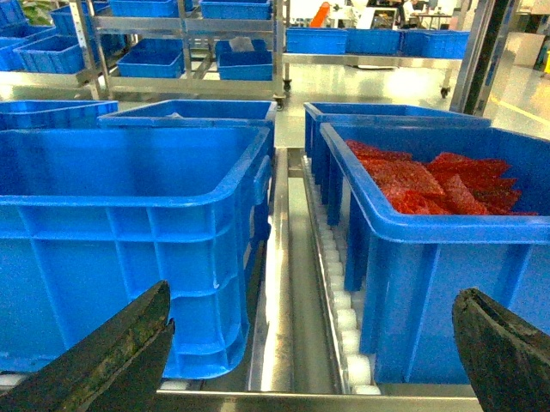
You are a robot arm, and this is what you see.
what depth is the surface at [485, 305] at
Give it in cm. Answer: About 9.0 centimeters.
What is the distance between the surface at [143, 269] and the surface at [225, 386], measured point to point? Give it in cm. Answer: Estimated: 13.4 centimeters.
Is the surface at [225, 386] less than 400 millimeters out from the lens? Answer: Yes.
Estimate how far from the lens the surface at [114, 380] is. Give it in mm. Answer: Roughly 69 millimeters from the viewpoint.
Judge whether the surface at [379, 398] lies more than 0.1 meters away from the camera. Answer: Yes.
